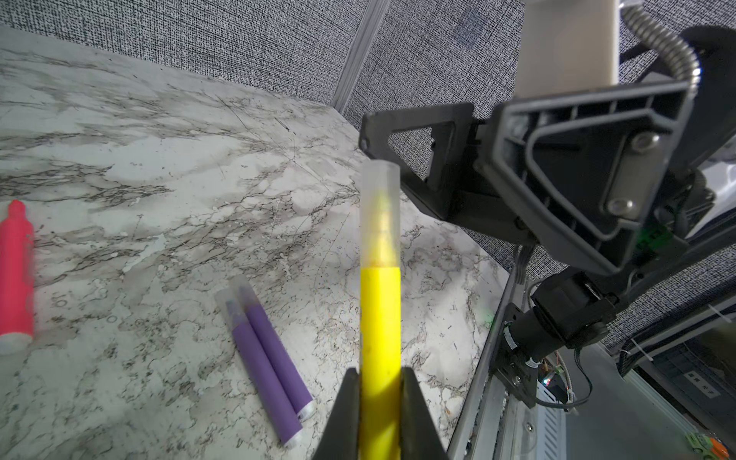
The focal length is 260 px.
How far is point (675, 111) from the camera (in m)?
0.081
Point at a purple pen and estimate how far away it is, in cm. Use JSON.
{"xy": [274, 400], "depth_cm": 19.0}
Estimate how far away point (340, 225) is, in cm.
40.7
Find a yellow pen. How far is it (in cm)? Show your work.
Position in the image: (379, 190)
Edges: (361, 310), (400, 310)
Size in pixels = 400 − 361 = 39 px
Actual size ≈ 1.3 cm
Depth = focal length × actual size / size in pixels = 260 × 1.3 / 39 = 8.7 cm
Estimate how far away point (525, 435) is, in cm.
30.6
